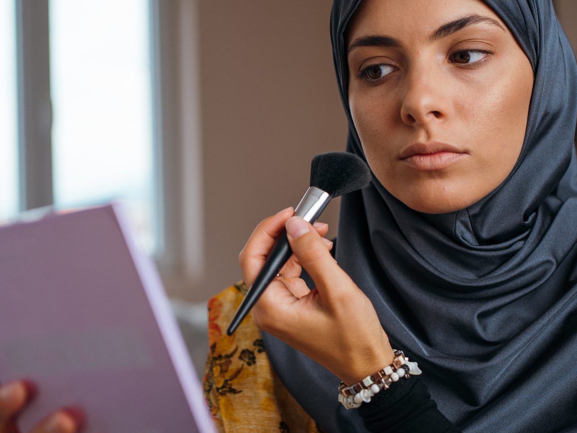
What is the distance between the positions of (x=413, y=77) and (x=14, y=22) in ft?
10.6

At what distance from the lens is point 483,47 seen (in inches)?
34.6

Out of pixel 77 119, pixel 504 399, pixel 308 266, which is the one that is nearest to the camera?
pixel 308 266

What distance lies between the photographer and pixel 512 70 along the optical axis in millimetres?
895

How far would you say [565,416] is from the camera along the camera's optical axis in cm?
88

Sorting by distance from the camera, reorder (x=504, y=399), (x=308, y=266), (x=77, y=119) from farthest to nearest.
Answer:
(x=77, y=119), (x=504, y=399), (x=308, y=266)

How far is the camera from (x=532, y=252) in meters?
0.96

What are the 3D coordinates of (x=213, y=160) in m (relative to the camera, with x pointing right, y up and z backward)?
(-0.35, 0.27, -4.13)

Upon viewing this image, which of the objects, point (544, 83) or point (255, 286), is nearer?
point (255, 286)

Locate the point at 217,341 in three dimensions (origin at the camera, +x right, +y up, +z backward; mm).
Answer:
(-86, -152, -1061)

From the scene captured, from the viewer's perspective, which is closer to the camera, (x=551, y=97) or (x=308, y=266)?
(x=308, y=266)

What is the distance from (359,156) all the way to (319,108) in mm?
3620

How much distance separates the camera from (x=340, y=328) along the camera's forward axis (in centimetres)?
69

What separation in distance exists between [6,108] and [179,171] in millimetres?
858

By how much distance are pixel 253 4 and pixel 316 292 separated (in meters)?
3.74

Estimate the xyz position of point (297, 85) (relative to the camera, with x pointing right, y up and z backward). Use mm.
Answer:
(44, 667, -4471)

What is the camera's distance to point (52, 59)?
3.81m

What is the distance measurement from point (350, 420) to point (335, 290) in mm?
291

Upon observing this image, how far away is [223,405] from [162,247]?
319 cm

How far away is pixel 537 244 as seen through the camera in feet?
3.16

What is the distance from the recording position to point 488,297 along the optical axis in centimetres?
94

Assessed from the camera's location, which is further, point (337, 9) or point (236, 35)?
point (236, 35)

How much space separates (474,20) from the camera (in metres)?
0.87
